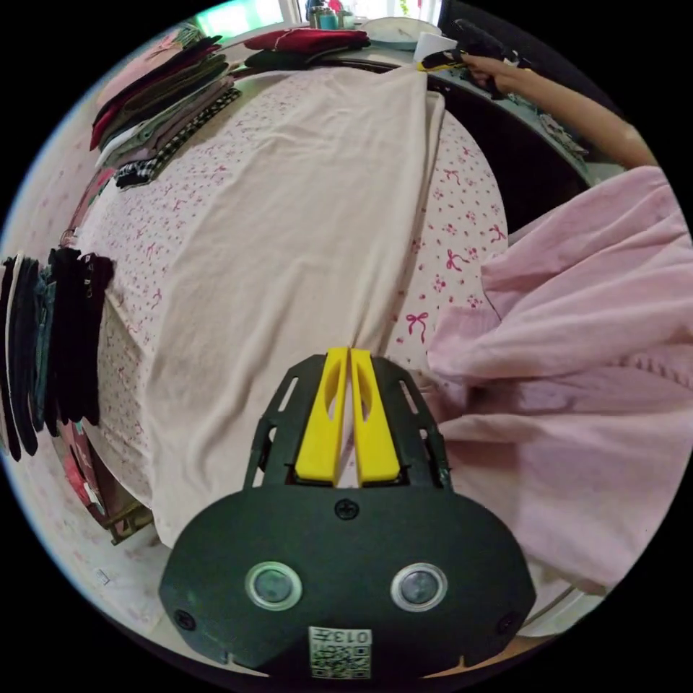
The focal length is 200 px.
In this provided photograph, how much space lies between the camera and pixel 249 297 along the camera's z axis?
0.751 feet

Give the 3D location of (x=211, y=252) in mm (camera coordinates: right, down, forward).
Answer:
(-206, -148, 239)

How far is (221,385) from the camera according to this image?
8.91 inches

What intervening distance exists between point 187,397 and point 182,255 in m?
0.222

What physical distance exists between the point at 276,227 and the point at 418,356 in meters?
0.253

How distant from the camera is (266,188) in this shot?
236mm

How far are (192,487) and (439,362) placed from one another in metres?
0.433

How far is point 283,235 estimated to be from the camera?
0.234 m

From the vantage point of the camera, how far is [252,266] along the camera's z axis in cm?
23.2

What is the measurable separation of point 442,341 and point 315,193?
0.268 meters

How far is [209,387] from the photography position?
0.743 ft

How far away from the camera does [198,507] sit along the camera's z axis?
23.5cm

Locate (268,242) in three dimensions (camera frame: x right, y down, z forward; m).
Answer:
(-0.108, -0.146, 0.234)

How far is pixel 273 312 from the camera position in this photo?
231 mm

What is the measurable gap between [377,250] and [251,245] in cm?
17.0

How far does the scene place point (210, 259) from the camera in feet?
0.779

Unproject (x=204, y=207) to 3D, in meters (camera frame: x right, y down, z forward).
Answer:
(-0.249, -0.248, 0.241)
